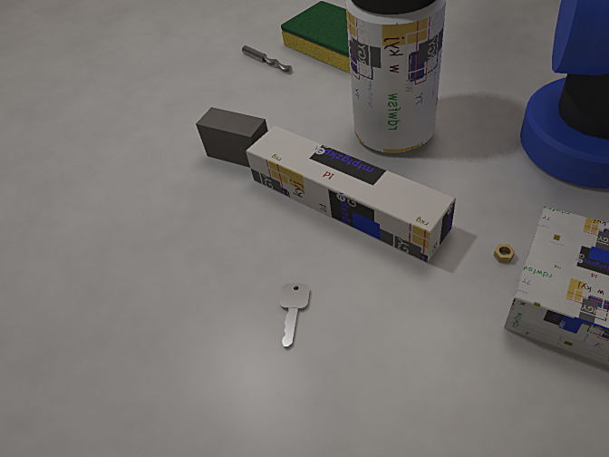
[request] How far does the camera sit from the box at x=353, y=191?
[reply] about 15.7 inches
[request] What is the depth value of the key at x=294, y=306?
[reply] about 14.8 inches
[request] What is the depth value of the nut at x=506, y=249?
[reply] about 15.2 inches
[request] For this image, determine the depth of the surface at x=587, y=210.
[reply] about 15.9 inches
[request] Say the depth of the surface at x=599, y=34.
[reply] about 13.2 inches
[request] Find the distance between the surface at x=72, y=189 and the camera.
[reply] about 19.7 inches
